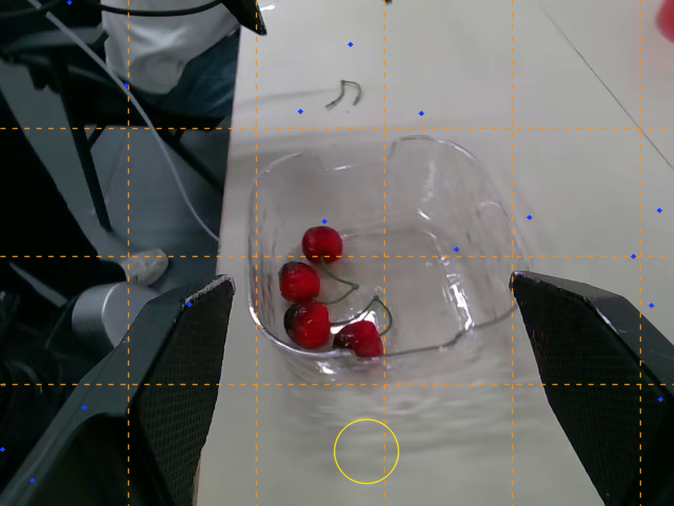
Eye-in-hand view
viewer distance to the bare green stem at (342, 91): 450 mm
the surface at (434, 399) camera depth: 254 mm
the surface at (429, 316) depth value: 288 mm
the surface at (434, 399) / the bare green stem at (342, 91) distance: 335 mm
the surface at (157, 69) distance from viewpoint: 896 mm
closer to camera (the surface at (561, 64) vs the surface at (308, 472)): The surface at (308, 472)
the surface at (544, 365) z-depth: 90 mm
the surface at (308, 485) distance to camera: 230 mm
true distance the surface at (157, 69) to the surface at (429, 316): 883 mm
